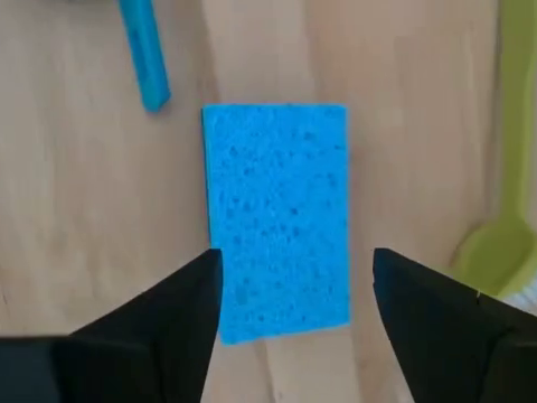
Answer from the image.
Quick question, how long is the blue sponge? A rough figure will do.
Around 102 mm, longest side.
How wide does the hand have to open to take the blue sponge? A rough figure will do.
My estimate is 62 mm.
